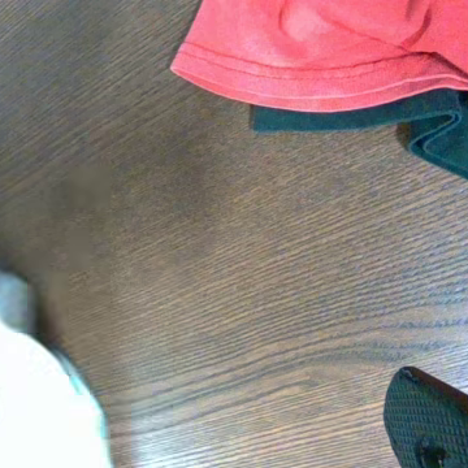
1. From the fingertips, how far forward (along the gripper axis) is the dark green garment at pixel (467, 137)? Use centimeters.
11.7
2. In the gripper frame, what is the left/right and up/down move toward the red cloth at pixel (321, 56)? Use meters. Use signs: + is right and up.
0.064, 0.064
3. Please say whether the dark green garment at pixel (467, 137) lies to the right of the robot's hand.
Yep.
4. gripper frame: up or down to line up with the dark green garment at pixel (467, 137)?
up
